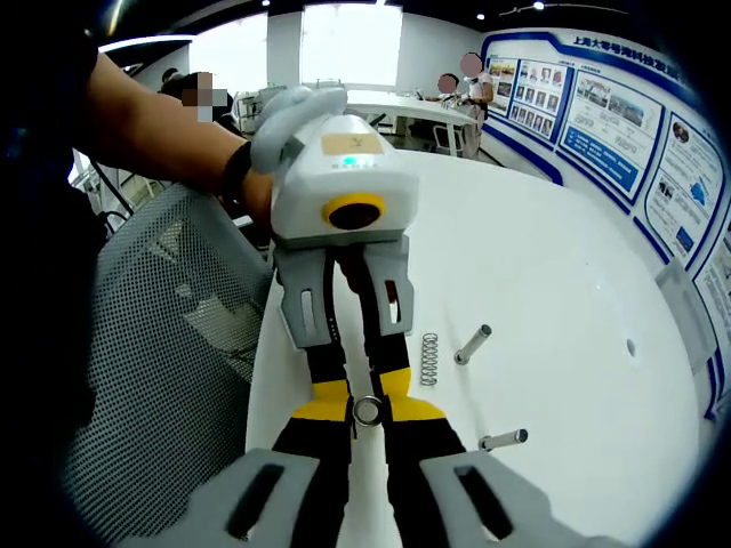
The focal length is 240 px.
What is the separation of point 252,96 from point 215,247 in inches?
174.59

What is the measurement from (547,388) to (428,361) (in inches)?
6.02

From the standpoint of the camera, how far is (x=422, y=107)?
1.661 metres

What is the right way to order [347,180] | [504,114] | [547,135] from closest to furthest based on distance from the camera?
1. [347,180]
2. [547,135]
3. [504,114]

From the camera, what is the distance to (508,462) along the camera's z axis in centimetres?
15.1

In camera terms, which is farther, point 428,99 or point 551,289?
point 428,99

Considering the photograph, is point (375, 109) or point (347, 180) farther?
point (375, 109)

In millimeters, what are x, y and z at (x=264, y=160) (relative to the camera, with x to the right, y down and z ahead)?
(-47, -54, 90)

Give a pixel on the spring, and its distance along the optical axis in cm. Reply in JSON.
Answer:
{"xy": [430, 360], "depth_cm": 22.4}

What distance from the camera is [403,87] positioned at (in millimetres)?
3099

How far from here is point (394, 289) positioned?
14.8cm

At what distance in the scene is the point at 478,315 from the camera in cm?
26.4

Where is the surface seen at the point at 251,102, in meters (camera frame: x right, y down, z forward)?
(-2.011, -3.076, 2.893)

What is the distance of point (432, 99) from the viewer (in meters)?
2.450

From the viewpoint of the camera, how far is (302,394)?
0.194 m

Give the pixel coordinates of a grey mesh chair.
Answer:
(160, 341)

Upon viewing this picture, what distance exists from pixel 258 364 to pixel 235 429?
79 mm

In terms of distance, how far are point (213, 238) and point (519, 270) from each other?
1.358ft

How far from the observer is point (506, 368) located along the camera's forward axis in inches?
8.64
